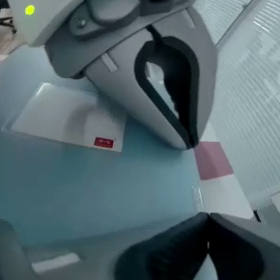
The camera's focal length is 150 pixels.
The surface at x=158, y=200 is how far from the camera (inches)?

Approximately 4.4 in.

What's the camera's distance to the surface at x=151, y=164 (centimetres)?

Its depth is about 13.0 cm.

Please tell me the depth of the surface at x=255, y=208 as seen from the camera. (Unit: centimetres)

About 44.8 cm.

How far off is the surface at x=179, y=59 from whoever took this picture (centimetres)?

10.6 cm, roughly.

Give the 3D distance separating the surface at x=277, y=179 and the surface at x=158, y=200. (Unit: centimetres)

Somewhere around 58.2 cm.

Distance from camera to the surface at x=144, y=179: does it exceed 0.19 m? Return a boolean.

False

